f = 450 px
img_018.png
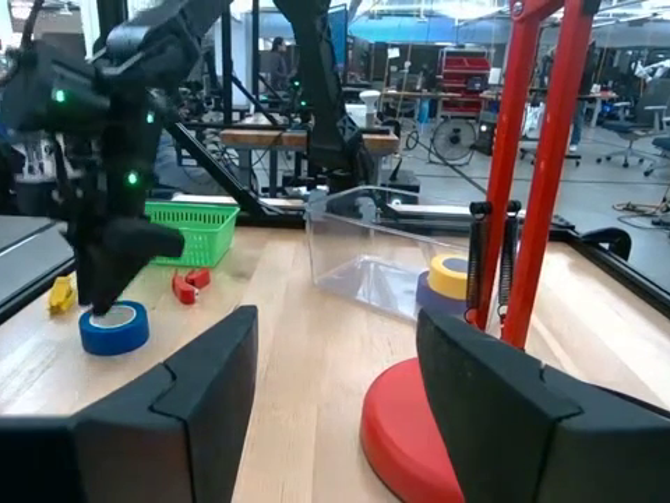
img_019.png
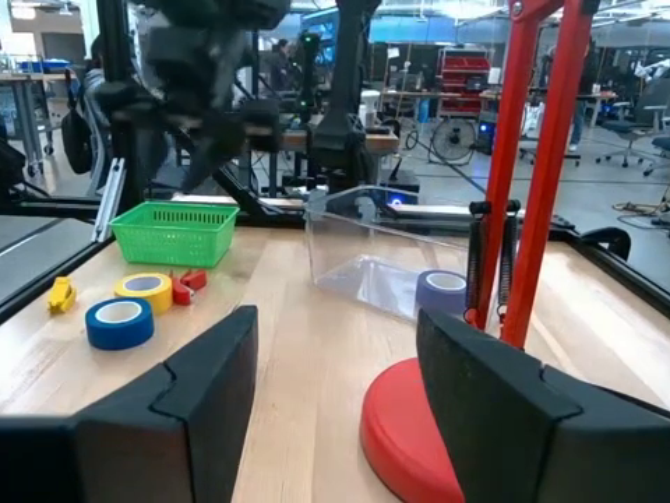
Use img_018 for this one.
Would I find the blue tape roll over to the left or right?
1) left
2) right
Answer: 1
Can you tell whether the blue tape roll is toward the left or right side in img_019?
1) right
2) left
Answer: 2
